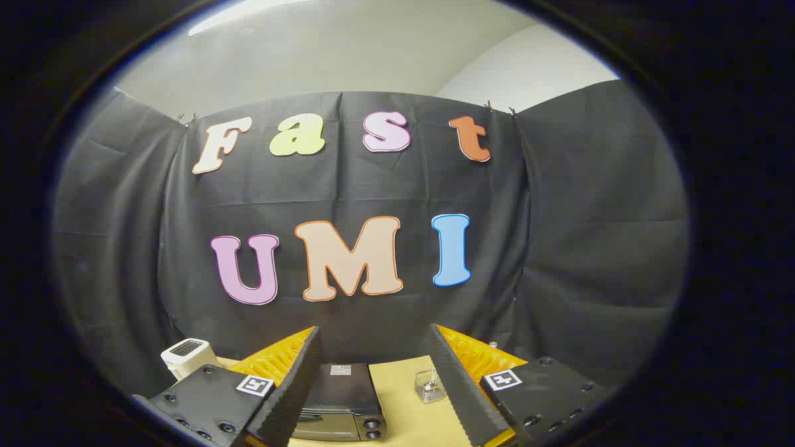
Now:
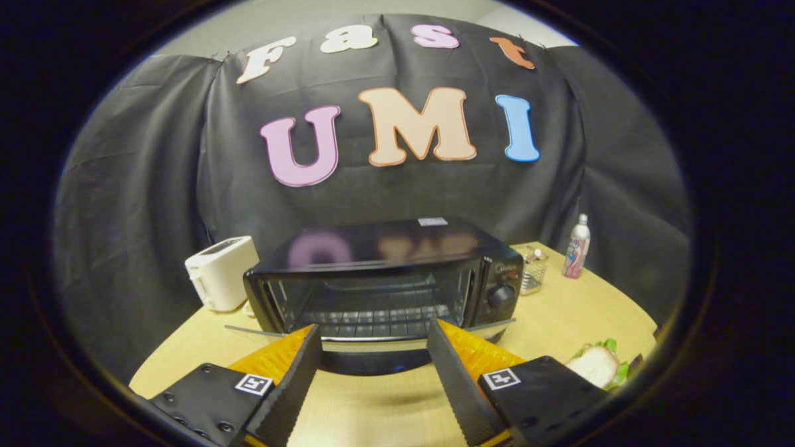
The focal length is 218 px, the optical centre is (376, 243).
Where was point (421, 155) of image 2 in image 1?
[350, 292]
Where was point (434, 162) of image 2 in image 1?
[362, 296]
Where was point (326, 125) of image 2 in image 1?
[267, 255]
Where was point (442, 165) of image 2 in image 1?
[371, 298]
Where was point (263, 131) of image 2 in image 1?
[213, 244]
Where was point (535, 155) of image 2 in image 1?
[466, 276]
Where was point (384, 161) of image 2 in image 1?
[316, 297]
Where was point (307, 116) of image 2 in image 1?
[250, 241]
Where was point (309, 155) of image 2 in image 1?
[253, 278]
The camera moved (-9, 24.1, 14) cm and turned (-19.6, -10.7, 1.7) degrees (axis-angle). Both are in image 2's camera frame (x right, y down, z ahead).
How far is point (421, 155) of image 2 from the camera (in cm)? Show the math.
Match in image 1: (350, 292)
Lens distortion: too large to triangulate
Depth ≈ 62.0 cm
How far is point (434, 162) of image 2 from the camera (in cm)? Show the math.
Match in image 1: (362, 296)
Lens distortion: too large to triangulate
Depth ≈ 62.8 cm
